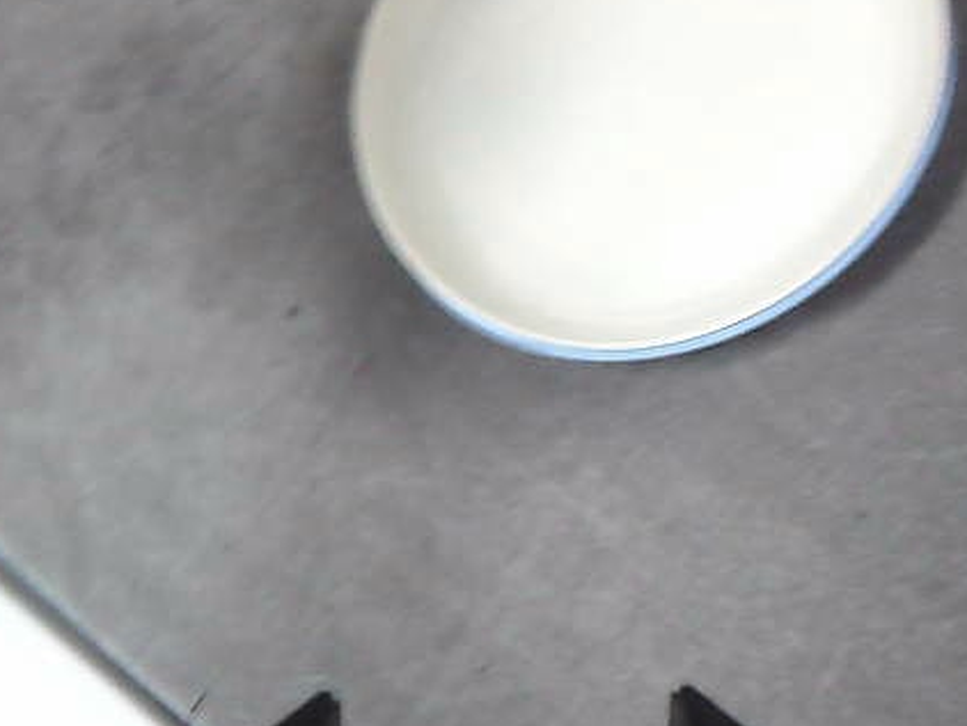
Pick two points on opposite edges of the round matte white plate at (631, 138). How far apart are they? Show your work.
True size ≈ 19.9 cm
Opposite edges: (354, 145), (933, 145)
Apparent size = 933 - 354 = 579 px
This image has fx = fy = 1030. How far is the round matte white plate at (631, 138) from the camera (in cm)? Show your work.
Depth = focal length * true size / apparent size = 1030 * 19.9 / 579 = 35.4 cm
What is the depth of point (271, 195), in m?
0.43
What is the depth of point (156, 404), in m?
0.43
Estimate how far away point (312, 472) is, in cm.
39.1
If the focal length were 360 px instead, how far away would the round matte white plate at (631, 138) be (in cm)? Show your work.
Depth = focal length * true size / apparent size = 360 * 19.9 / 579 = 12.4 cm
